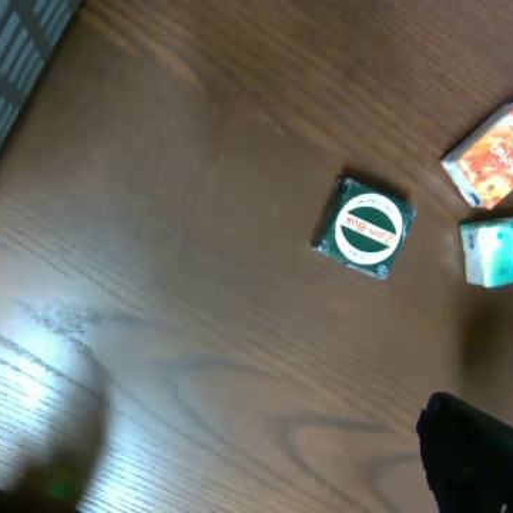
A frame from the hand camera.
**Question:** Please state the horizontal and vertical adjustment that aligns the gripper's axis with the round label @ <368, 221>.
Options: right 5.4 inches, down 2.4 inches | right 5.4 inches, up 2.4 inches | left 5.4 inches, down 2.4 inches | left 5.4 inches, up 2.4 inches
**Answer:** right 5.4 inches, down 2.4 inches

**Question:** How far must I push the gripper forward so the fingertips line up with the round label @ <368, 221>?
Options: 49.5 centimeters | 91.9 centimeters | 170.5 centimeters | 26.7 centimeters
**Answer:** 26.7 centimeters

